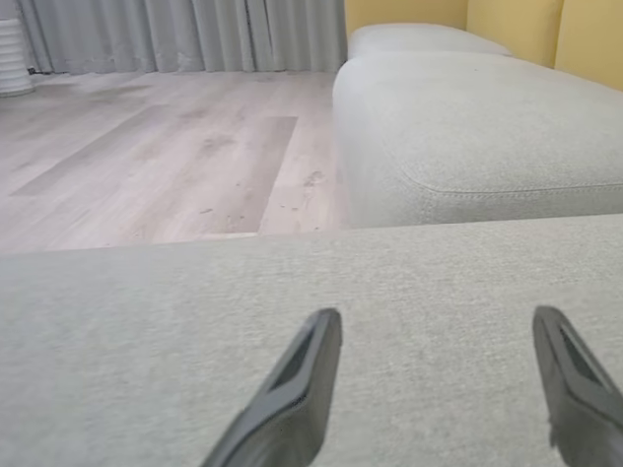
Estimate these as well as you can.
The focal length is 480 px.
- How far away does point (292, 20) sit from the point where this was shot in cm? No need to be exact.
- Around 342 centimeters
- Estimate depth: point (170, 303). (Unit: cm) No need to be exact.
- Around 26 centimeters
- So how far away from us is point (137, 357) in this picture in cm? No need to be exact.
- Around 22 centimeters
- If I'm looking through this camera, how far away is point (123, 62) in cm? No need to be exact.
- Around 359 centimeters
- Tell me which of point (47, 15) and point (101, 302) sits nearer to the lens.
- Point (101, 302)
